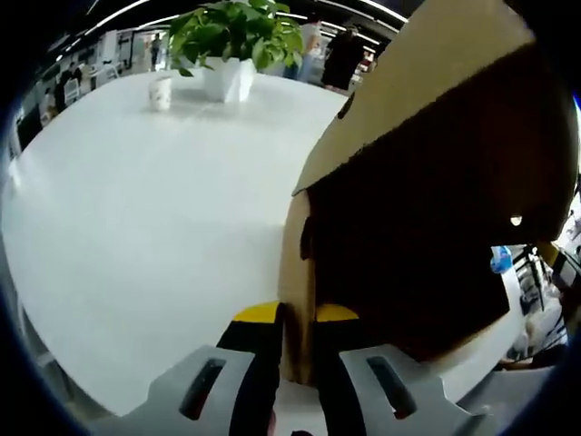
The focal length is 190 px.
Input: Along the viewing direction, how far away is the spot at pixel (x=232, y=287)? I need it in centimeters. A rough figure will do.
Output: ~16 cm
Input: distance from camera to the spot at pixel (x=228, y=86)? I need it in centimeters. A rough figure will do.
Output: ~38 cm
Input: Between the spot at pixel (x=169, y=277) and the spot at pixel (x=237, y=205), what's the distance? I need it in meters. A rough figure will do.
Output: ~0.11 m
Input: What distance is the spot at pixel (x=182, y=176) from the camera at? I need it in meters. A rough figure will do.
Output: ~0.22 m
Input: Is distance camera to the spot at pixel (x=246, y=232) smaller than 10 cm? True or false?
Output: False
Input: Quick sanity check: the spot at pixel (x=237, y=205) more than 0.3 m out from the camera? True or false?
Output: False
